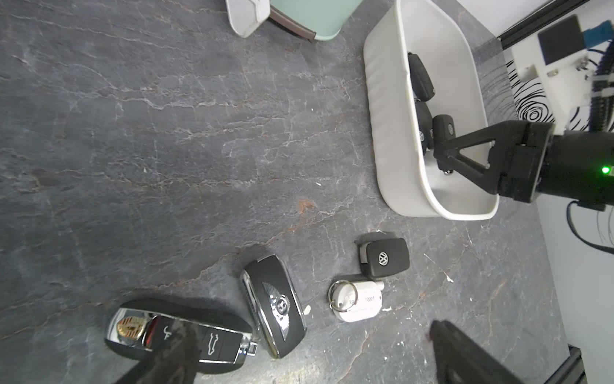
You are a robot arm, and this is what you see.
Locate a white tag with one point.

(357, 301)

Give the pixel coordinates of the Bentley key.

(273, 305)

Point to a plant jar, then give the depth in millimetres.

plant jar not visible

distance camera the spot at (261, 94)
(in millimetres) Number only.

220

As seen in the photo, which lies farther from the camera: the spot at (129, 279) or the Porsche key?

spot at (129, 279)

Quick one: the spot at (243, 219) nearer the lens than the spot at (476, 23)? Reply YES or NO.

YES

